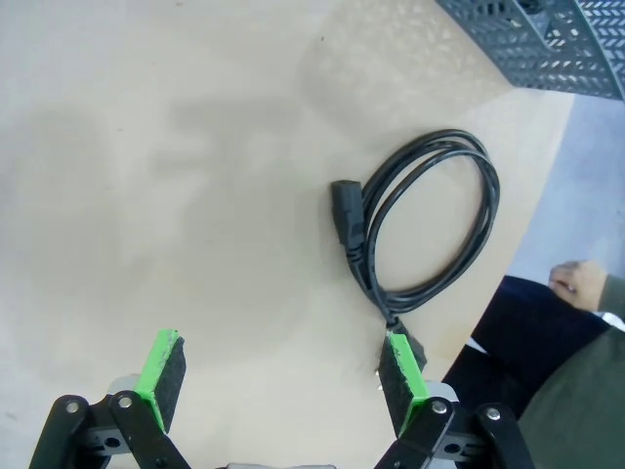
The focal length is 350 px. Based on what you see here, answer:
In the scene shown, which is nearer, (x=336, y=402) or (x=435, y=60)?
(x=435, y=60)

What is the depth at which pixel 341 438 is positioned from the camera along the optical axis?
33.1 cm

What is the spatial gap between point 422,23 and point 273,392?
33.2cm

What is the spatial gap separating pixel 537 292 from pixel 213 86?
2.199ft

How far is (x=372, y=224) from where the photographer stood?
25.6cm

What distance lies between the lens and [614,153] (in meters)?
1.829

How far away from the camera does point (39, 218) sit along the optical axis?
0.184 metres

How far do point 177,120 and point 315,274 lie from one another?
0.485 feet

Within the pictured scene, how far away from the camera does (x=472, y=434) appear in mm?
83

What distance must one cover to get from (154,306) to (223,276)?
54mm

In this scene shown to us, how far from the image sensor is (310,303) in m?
0.273

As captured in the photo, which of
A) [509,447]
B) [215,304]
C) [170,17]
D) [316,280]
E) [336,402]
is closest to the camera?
[509,447]

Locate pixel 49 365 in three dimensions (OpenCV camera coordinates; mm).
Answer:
(-204, 95, 208)

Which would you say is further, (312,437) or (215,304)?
(312,437)

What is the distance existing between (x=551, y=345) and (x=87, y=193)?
67.2 centimetres

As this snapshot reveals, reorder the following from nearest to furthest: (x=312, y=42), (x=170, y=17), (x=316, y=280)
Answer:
(x=170, y=17) → (x=312, y=42) → (x=316, y=280)

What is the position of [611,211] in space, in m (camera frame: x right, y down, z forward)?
(2.251, -0.234, 1.986)

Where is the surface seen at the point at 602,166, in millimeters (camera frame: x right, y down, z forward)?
(1953, -514, 1788)

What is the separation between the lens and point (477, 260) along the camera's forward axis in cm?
32.8

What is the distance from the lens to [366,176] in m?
0.261

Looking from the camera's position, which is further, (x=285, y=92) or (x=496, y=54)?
(x=496, y=54)

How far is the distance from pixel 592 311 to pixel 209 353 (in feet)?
1.992

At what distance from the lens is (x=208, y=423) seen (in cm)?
27.0
